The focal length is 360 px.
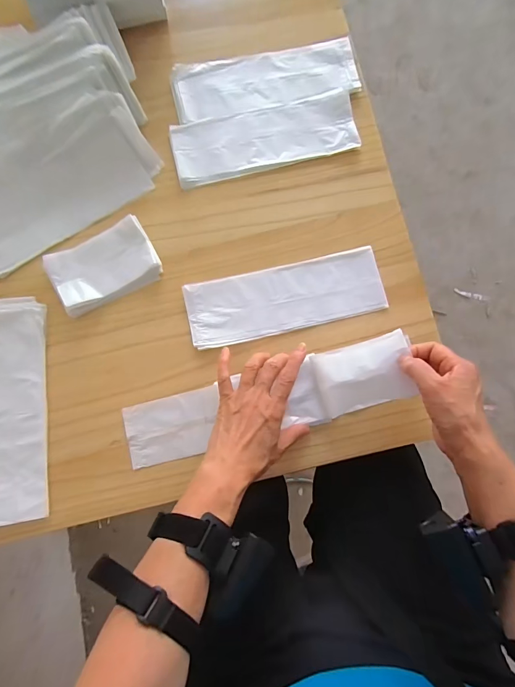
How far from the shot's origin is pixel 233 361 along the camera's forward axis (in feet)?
1.437

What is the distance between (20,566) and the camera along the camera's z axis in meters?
0.670

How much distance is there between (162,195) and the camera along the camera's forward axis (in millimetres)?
471

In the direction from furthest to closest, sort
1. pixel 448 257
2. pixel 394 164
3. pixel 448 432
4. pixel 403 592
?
pixel 394 164, pixel 448 257, pixel 403 592, pixel 448 432

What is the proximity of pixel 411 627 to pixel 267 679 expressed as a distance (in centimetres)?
16.1

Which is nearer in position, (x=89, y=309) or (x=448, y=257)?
(x=89, y=309)

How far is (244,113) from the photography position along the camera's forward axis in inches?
19.04

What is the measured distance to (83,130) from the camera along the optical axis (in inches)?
17.10

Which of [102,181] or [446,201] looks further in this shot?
[446,201]

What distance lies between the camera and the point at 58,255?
440mm

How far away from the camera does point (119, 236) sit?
45.0 cm

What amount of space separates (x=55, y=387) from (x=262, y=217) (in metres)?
0.340

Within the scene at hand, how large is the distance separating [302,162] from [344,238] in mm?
119

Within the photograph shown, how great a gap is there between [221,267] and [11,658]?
2.541 feet

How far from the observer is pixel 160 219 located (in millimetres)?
464

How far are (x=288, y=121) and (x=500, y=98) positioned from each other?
0.956 m

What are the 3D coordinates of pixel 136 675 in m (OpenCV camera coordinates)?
(-0.077, 0.211, 0.228)

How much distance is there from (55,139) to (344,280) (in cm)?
39.4

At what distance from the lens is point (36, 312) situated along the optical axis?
440 mm

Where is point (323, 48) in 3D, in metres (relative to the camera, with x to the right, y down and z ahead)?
(0.092, -0.409, 0.496)

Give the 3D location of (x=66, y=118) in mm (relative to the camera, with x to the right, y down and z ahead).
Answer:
(-228, -269, 428)

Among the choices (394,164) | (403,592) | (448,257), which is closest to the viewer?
(403,592)

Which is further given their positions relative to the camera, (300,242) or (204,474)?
(300,242)
